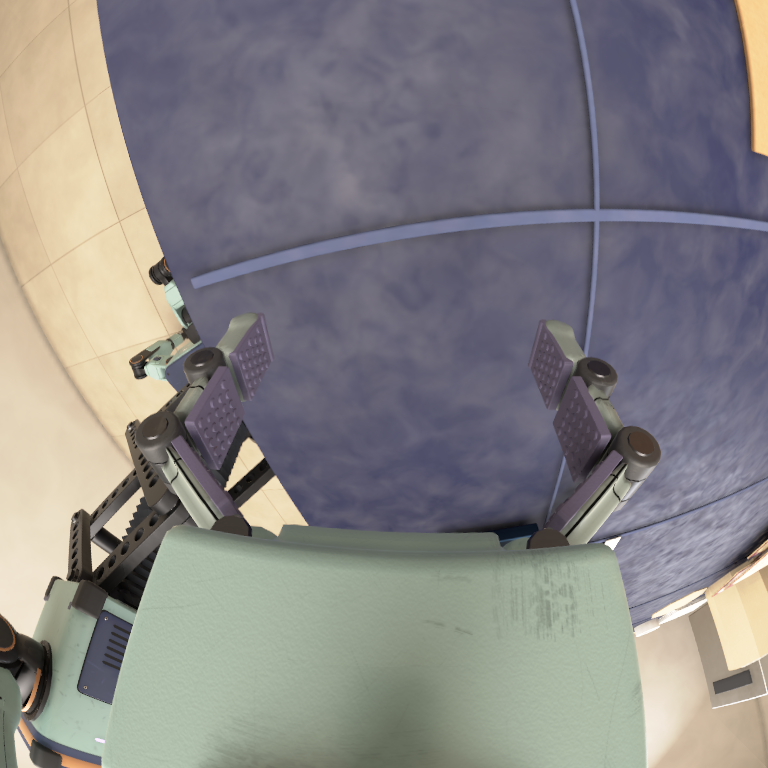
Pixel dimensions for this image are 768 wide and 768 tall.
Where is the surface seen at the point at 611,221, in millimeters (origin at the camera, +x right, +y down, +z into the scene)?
(169, -121, 212)

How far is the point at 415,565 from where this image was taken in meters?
0.047

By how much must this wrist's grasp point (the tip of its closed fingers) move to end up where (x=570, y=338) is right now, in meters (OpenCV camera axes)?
(0.061, 0.002, -0.021)

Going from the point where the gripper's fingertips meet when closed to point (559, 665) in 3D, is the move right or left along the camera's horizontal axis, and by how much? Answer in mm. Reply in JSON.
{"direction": "right", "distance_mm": 17}

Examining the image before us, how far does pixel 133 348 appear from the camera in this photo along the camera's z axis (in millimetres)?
1170

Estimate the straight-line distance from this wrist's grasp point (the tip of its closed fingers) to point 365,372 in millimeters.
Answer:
164

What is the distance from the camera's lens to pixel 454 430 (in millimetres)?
340

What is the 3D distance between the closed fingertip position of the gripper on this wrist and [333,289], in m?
0.135

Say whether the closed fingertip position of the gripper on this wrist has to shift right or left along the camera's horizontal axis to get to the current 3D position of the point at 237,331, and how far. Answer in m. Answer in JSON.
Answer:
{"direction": "left", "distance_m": 0.060}

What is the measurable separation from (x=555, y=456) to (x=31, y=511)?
1810 mm

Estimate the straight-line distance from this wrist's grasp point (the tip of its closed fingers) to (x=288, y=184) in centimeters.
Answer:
15.1

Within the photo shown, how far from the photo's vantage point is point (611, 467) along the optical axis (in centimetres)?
7.5

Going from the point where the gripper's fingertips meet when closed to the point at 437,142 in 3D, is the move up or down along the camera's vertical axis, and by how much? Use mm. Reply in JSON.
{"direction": "up", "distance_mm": 134}

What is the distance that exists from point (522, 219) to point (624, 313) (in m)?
0.131

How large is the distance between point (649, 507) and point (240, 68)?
0.725 m

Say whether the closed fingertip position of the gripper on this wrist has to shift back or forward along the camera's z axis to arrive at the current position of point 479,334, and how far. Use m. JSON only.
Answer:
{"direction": "forward", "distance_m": 0.138}

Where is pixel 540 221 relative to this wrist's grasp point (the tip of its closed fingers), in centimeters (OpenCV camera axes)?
(10.0, -9.2, 7.4)

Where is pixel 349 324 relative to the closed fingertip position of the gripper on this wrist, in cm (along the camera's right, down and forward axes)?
(-3.3, -2.7, 13.5)

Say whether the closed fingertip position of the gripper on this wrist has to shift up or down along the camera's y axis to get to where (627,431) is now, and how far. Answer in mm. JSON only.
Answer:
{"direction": "down", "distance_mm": 32}

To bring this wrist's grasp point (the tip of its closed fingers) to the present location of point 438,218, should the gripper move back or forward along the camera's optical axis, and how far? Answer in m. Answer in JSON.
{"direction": "forward", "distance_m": 0.084}
